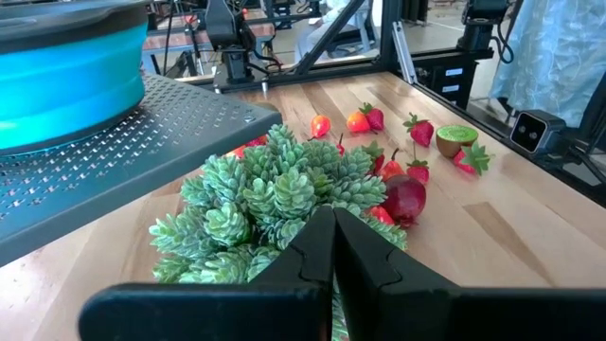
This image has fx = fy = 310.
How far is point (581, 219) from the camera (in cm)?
32.4
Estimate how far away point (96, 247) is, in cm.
34.5
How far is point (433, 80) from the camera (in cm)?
87.5
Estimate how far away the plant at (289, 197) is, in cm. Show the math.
Actual size ~ 12.8 cm
Endpoints: (149, 227), (380, 178)
Size in pixels = sqrt((380 - 149)**2 + (227 - 178)**2) = 236 px
Depth = focal length * actual size / size in pixels = 310 * 12.8 / 236 = 16.8 cm
